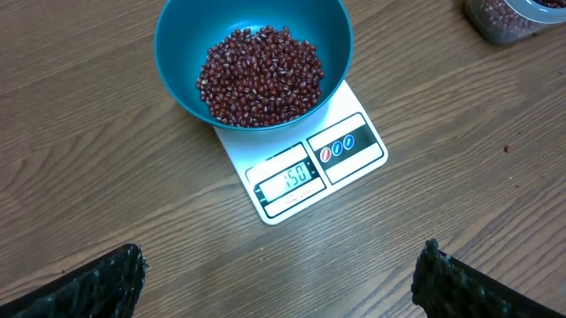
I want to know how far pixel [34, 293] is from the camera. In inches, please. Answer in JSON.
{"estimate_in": 2.4}
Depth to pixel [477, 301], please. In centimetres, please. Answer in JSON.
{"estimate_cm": 6.8}
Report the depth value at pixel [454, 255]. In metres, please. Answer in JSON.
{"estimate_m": 0.297}
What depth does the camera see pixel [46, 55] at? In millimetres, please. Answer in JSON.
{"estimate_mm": 349}
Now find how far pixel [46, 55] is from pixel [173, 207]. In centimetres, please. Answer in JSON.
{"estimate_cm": 25.3}
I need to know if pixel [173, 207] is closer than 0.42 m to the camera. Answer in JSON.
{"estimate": true}
